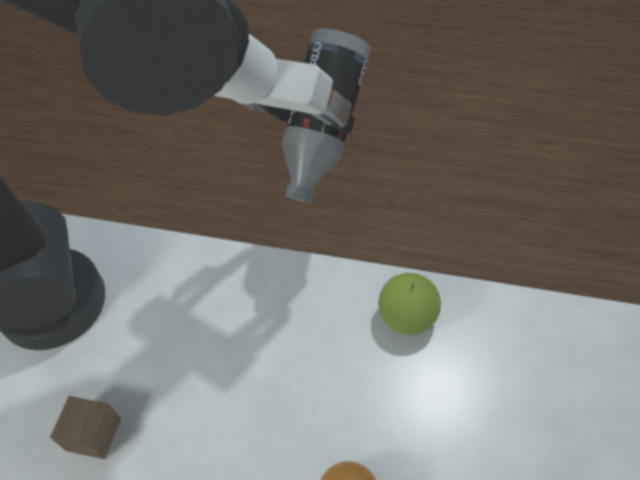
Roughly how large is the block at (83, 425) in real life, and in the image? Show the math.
True size ≈ 6.5 cm
Edge pixels: (59, 415), (113, 437)
Size in pixels = √((113 - 59)² + (437 - 415)²) = 58 px
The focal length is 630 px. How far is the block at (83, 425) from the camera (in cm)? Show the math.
Distance from the camera = focal length × true size / size in pixels = 630 × 6.5 / 58 = 70.6 cm
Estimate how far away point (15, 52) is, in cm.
212.5
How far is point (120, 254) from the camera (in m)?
0.855
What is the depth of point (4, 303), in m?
0.694
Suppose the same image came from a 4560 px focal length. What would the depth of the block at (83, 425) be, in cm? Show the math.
Distance from the camera = focal length × true size / size in pixels = 4560 × 6.5 / 58 = 511.0 cm
